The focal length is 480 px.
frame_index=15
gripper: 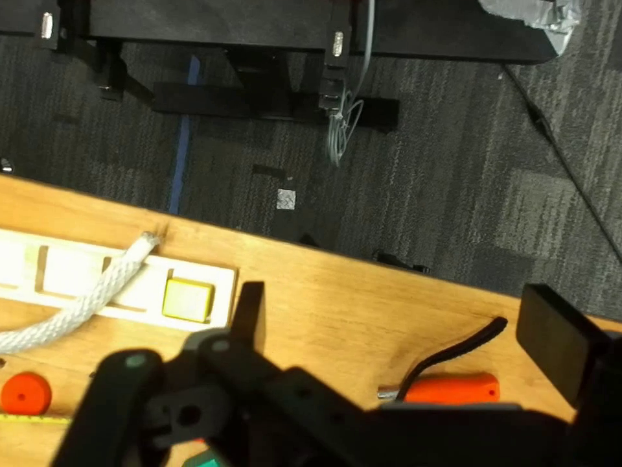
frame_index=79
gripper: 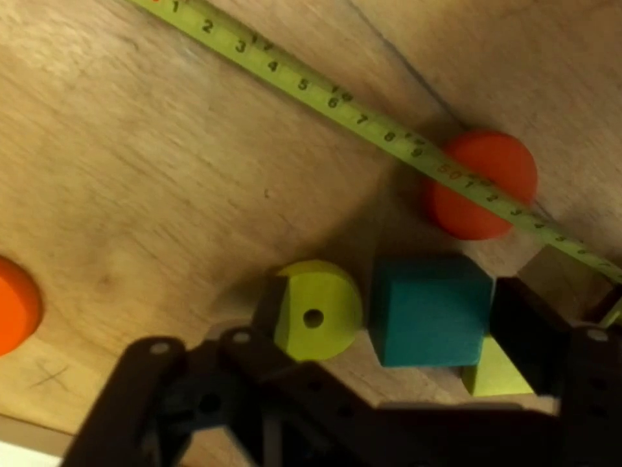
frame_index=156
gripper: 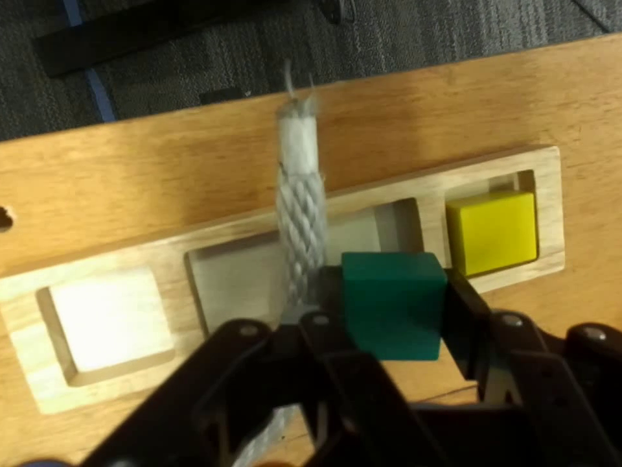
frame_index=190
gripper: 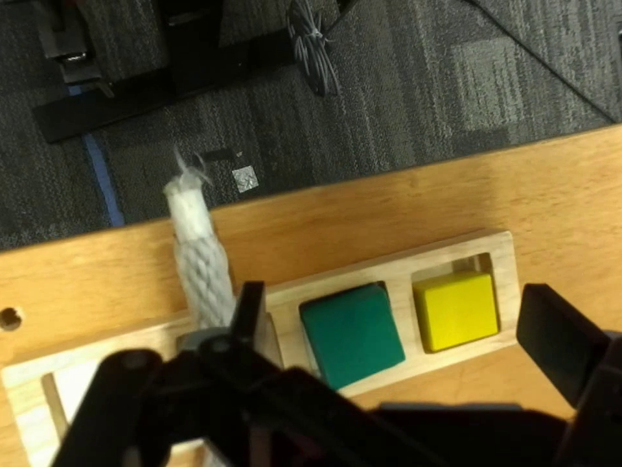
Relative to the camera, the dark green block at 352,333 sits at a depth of 0.2 m.
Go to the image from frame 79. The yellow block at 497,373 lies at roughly 0.2 m from the camera.
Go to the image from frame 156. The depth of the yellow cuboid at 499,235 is 0.2 m.
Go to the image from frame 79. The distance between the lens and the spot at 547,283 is 0.2 m.
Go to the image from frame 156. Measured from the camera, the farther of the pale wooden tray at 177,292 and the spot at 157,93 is the spot at 157,93.
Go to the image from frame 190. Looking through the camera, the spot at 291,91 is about 1.1 m away.
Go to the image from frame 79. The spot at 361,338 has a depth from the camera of 0.2 m.
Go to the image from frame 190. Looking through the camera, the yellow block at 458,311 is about 0.2 m away.
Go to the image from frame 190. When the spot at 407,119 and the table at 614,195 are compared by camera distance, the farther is the spot at 407,119.
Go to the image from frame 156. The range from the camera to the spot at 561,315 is 0.2 m.
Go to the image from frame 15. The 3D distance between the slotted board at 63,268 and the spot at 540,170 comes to 1.2 m.
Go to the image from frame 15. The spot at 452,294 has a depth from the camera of 0.4 m.
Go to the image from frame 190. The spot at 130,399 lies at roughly 0.1 m from the camera.
